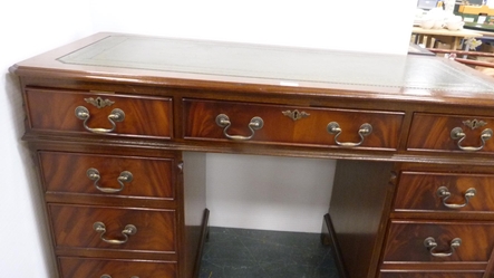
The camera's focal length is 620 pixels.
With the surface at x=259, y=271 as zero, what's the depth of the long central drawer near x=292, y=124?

Around -0.67 m.

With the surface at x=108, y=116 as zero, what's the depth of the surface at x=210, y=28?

Around 0.52 m.

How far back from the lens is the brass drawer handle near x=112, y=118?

Around 1.43 m.

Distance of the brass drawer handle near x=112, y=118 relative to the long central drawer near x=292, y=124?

Around 0.42 m.

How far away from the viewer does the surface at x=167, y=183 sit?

Around 1.54 m.

